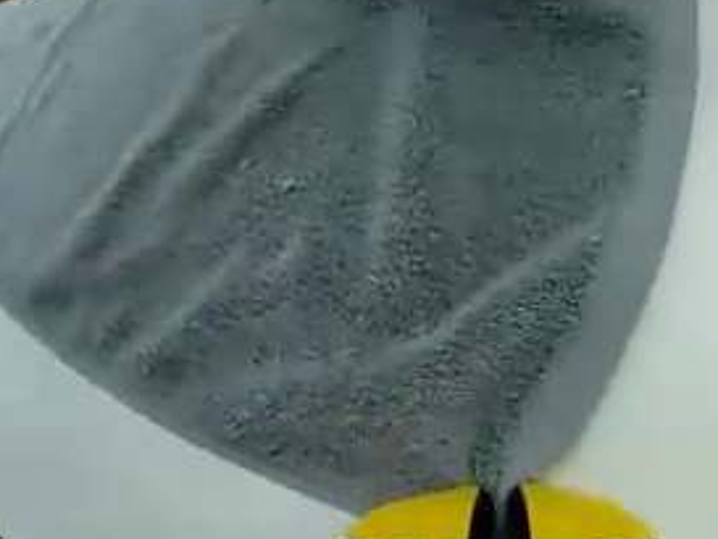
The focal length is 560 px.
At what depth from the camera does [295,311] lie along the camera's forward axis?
0.527 feet

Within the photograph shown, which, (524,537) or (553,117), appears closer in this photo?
(524,537)

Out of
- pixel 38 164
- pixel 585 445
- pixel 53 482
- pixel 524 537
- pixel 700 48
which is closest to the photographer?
pixel 524 537

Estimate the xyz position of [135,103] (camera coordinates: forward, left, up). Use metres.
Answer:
(0.240, 0.108, 0.074)

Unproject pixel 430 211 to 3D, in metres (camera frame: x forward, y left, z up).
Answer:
(0.156, -0.020, 0.016)

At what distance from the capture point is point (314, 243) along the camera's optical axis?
0.549 ft

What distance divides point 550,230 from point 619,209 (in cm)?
1.9

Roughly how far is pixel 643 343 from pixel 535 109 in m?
0.077

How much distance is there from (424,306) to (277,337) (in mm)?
45

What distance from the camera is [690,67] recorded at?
0.461 ft

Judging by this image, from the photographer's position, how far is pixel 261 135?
0.195 m

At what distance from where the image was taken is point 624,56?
0.150 meters

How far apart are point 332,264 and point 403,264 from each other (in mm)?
22

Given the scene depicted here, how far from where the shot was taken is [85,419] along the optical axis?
7.15 inches

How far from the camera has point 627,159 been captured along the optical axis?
0.450ft

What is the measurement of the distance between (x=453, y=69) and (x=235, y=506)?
151 mm

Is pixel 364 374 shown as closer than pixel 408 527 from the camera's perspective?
No

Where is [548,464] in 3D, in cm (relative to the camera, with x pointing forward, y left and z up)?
(11.8, -4.2, -4.6)

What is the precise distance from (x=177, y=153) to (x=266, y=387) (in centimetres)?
10.6

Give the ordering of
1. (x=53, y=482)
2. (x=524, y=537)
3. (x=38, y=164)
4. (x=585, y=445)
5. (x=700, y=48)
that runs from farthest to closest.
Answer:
(x=38, y=164) → (x=53, y=482) → (x=700, y=48) → (x=585, y=445) → (x=524, y=537)

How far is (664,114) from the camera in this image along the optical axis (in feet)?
0.453

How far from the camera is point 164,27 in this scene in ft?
0.856

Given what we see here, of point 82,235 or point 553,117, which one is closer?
point 553,117
